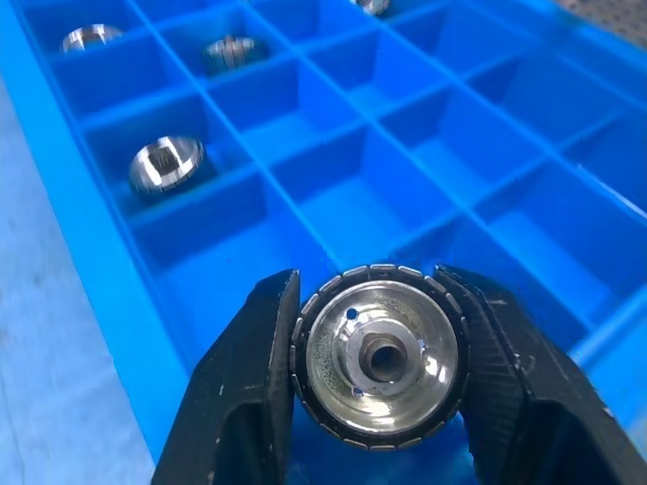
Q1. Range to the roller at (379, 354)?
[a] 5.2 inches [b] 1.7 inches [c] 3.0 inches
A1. [c]

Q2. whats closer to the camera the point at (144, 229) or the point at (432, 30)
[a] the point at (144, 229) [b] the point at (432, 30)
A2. [a]

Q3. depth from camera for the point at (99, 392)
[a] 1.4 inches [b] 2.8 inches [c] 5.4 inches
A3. [c]

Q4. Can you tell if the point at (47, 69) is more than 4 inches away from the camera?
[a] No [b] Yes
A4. [b]

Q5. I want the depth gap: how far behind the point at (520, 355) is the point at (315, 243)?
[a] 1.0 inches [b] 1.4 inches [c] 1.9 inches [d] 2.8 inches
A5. [d]

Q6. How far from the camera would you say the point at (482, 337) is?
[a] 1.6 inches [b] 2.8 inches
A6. [b]

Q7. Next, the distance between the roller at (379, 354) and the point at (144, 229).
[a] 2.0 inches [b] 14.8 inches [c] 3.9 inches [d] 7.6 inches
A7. [c]

